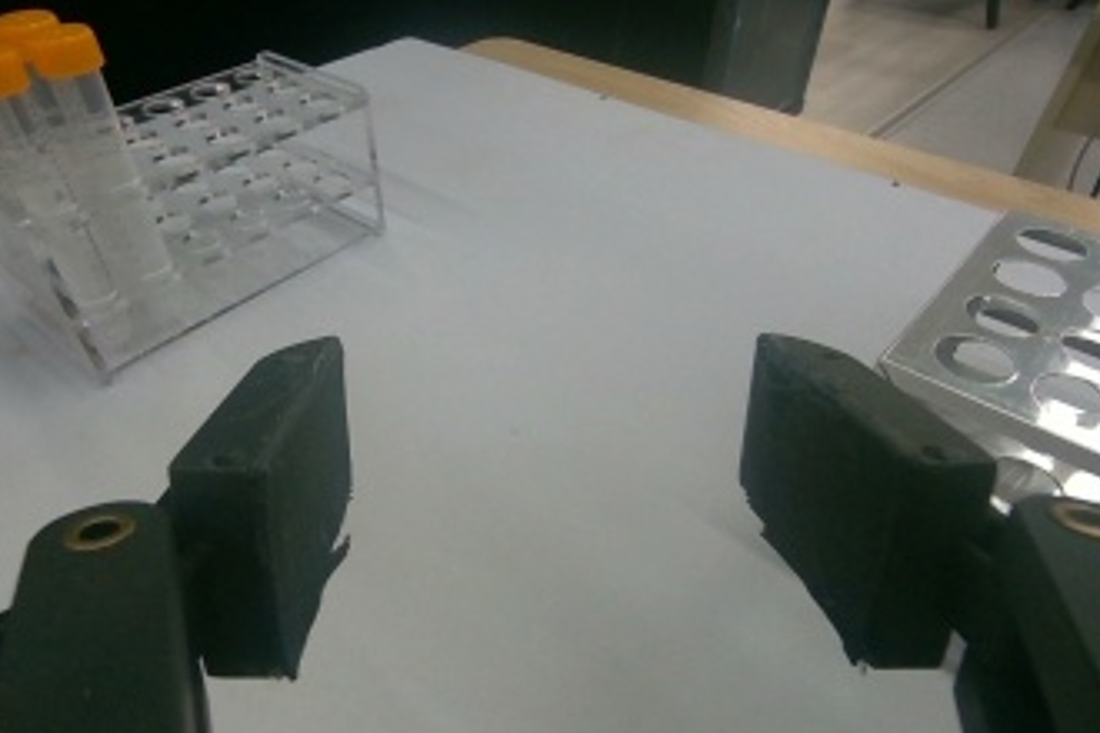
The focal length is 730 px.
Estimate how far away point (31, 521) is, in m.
0.24
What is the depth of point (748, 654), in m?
0.20
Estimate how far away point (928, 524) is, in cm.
7.2
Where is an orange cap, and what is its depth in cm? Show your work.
Position in the image: (61, 48)
Edges: (30, 59), (95, 43)
Size in pixels = √((95 - 30)² + (59 - 43)²) = 67 px
True size ≈ 2.0 cm
Depth = focal length × true size / size in pixels = 730 × 2.0 / 67 = 21.8 cm
